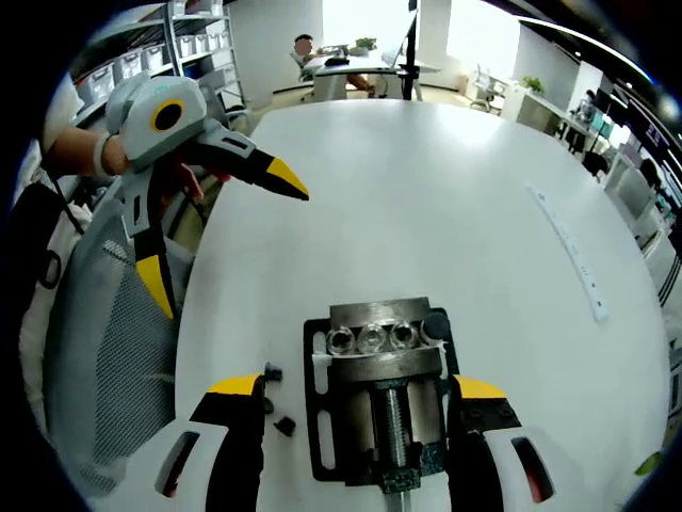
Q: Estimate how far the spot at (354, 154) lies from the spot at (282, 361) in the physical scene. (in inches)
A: 13.6in.
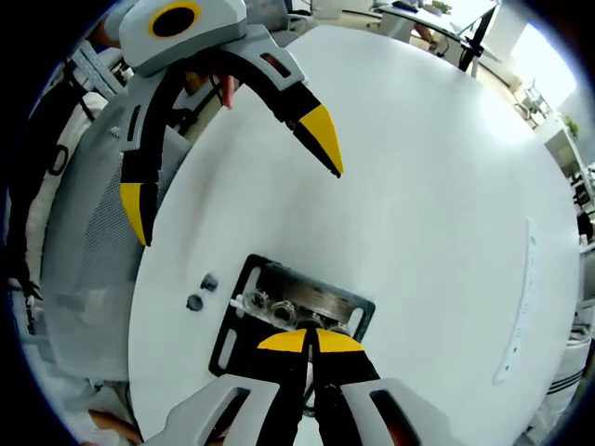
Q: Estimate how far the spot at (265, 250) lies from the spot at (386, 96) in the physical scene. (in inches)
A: 11.8in.
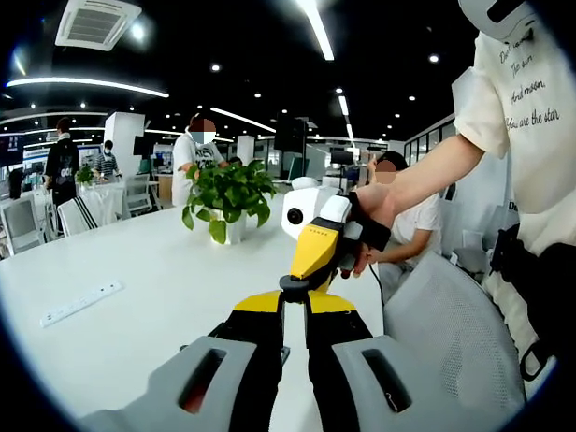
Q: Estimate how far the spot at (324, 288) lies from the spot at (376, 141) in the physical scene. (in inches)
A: 242.2in.
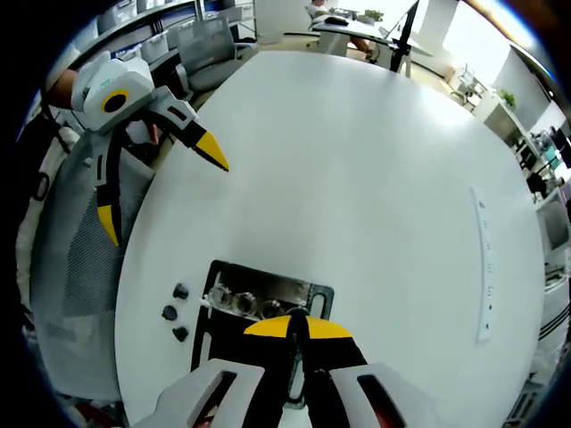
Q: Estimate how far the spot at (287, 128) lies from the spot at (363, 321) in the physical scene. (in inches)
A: 11.5in.
